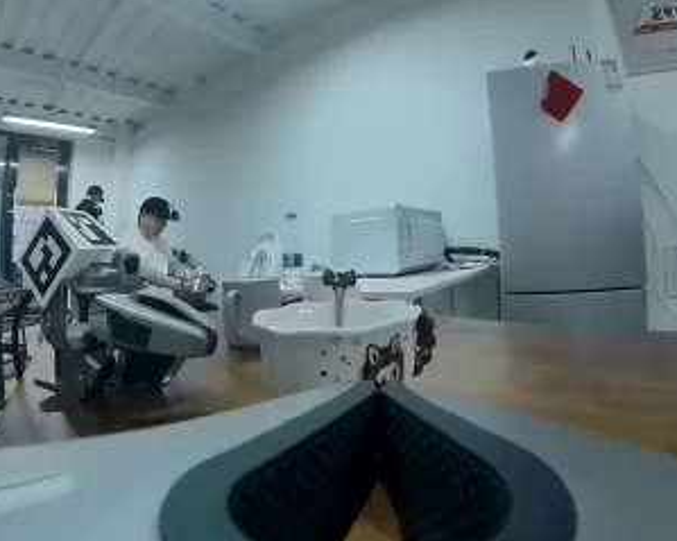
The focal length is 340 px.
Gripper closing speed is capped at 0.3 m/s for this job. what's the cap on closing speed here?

0.3 m/s

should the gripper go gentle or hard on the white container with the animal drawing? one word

Gentle

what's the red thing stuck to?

the front of the fridge

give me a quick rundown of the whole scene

A gripper faces a white container with a cartoon animal on it, sitting on a wooden surface. Behind it are a counter with a white boxy appliance and a bottle, plus a tall grey fridge on the right. On the left there's a device with black and white markers, and people in dark caps further back.

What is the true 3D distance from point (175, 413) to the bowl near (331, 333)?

~0.2 meters.

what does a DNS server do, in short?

turns domain names into IP addresses

